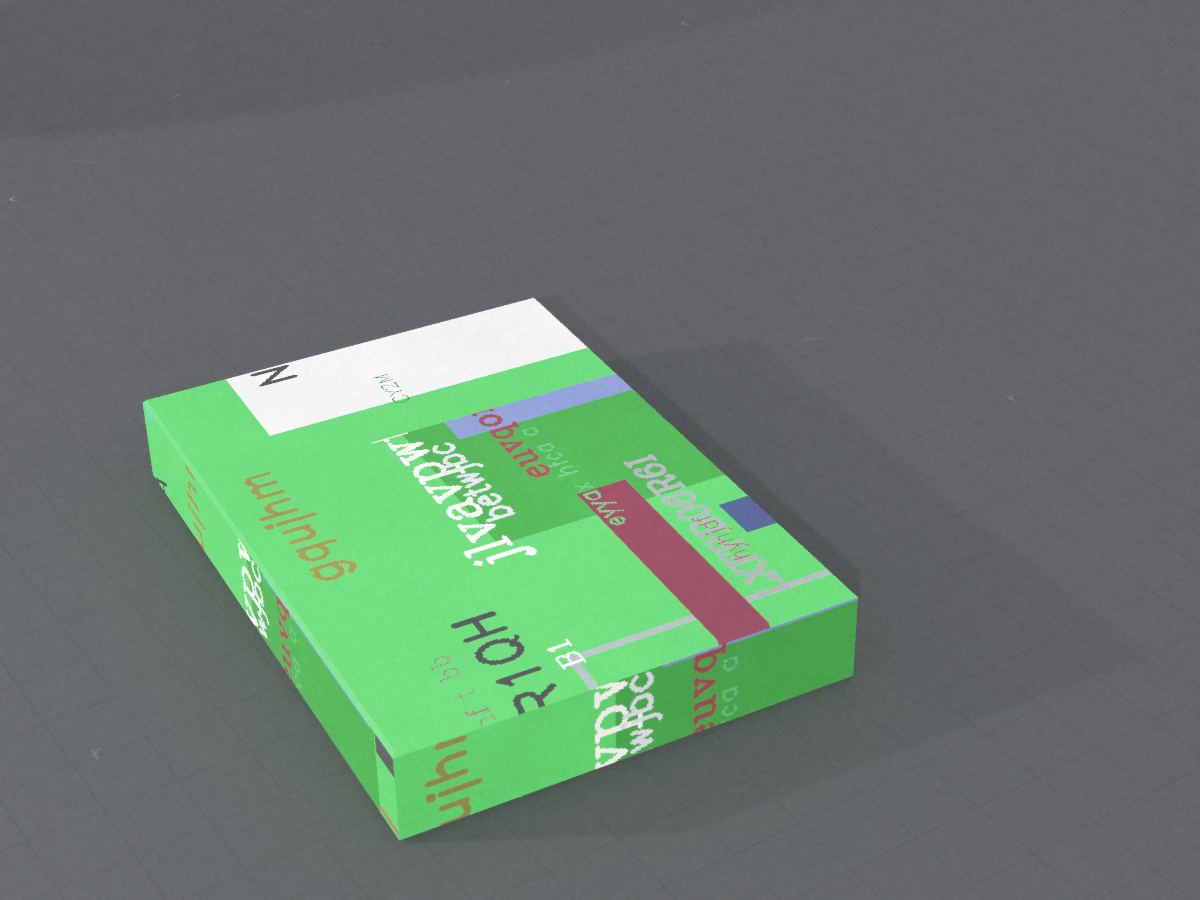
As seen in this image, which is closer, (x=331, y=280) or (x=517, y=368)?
(x=517, y=368)

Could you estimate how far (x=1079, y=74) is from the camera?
0.685 m

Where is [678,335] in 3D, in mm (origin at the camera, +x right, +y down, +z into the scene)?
(20, -29, 549)

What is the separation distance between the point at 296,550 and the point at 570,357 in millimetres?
92

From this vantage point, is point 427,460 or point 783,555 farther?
point 427,460

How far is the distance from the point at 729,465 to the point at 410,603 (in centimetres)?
10.5

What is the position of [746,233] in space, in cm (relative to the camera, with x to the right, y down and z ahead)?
(4.0, -5.9, 59.6)

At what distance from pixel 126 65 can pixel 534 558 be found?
0.334m

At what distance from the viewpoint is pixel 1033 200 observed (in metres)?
0.611

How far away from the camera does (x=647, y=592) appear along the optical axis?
423mm

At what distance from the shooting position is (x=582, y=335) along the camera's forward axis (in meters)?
0.550

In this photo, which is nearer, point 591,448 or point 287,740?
point 287,740

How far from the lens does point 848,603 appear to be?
422 millimetres

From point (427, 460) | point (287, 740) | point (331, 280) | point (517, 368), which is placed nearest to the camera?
point (287, 740)

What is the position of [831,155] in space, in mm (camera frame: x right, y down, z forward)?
(67, -85, 637)

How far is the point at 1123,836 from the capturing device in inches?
15.51

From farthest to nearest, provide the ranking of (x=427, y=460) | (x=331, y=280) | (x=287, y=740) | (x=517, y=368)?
(x=331, y=280)
(x=517, y=368)
(x=427, y=460)
(x=287, y=740)

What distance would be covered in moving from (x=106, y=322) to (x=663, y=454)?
171 mm

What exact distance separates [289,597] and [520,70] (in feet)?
1.017

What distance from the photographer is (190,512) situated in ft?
1.553

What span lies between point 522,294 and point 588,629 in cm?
17.3

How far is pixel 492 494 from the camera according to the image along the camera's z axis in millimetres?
452

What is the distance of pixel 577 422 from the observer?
47.6 cm
